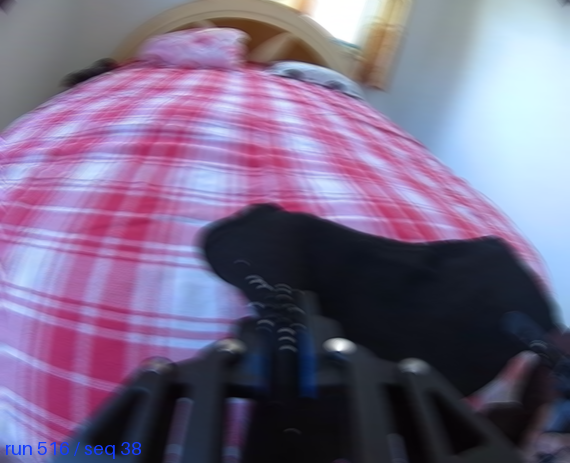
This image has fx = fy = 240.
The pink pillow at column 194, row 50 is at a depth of 36.2 in.
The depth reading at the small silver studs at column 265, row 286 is 4.5 in.
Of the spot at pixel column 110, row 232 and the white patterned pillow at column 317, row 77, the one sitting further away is the white patterned pillow at column 317, row 77.
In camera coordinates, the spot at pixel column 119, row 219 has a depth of 8.1 in.
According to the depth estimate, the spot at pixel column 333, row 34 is 56.2 in from the camera.
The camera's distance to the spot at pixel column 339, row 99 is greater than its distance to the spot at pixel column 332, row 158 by 27.2 in.
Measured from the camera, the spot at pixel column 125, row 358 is 4.8 in away.
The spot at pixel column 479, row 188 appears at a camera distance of 52.7 in.
